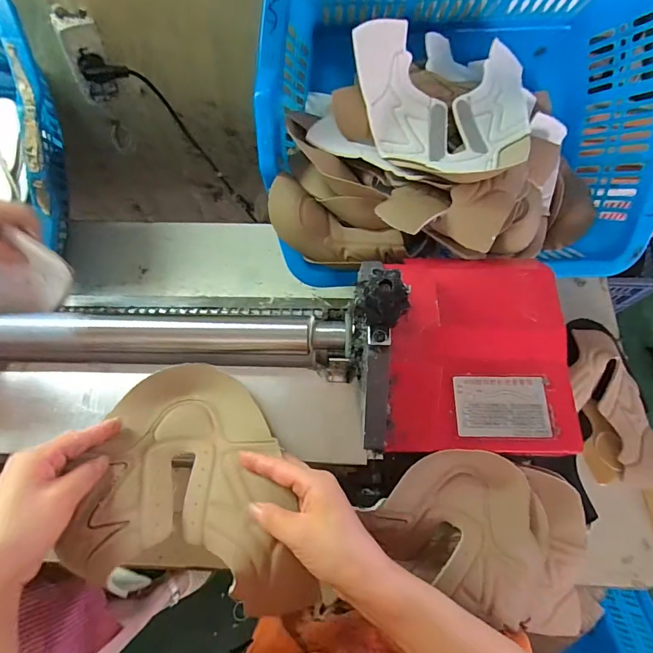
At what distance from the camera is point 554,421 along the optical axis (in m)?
0.433

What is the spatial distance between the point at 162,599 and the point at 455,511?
3.109ft

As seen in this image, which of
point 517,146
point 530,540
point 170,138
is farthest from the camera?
point 170,138

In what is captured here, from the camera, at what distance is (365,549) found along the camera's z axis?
319 mm

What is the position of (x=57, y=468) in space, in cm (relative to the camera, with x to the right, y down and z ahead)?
(-21.0, 11.1, 32.7)

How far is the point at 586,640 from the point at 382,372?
116.8cm

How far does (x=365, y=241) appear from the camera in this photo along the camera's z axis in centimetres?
54.7

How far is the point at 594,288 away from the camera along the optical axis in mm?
697

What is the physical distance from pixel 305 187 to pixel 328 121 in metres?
0.095

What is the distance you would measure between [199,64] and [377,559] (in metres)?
0.733

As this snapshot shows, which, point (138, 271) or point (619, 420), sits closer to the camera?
point (619, 420)

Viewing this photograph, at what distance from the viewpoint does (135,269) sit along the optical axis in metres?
0.715

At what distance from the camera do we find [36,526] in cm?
29.0

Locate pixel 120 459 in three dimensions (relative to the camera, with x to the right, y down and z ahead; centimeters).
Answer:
(-18.3, 11.8, 37.1)

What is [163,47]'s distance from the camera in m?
0.637

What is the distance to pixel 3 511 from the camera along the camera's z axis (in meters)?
0.286

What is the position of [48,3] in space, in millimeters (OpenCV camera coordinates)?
(-374, -436, 563)

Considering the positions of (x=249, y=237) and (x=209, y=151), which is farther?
(x=209, y=151)

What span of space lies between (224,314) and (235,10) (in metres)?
0.467

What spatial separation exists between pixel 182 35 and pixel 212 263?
1.118 ft

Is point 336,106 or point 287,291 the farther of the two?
point 287,291

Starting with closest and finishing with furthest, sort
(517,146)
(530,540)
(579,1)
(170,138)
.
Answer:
(530,540) < (517,146) < (579,1) < (170,138)

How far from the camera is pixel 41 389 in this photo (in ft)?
1.493
